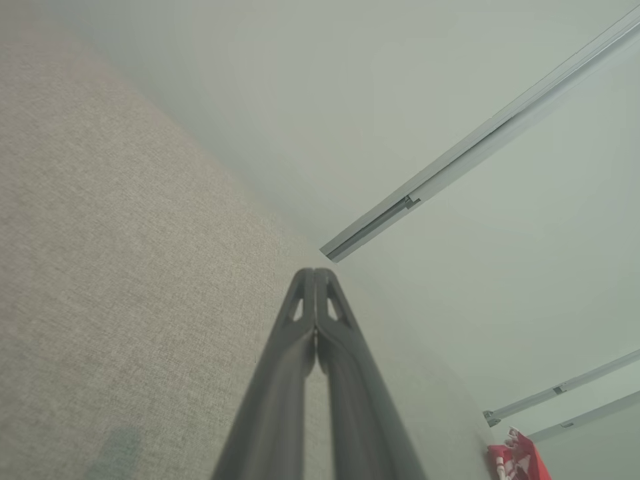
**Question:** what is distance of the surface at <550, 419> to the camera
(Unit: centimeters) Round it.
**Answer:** 106 cm

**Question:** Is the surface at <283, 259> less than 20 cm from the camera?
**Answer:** No

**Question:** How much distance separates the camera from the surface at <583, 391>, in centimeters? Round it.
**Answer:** 105 cm

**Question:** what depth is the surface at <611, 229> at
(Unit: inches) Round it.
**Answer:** 30 in

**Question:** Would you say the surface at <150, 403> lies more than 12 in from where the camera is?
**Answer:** No

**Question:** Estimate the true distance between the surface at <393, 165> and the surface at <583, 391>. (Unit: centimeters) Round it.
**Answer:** 103 cm

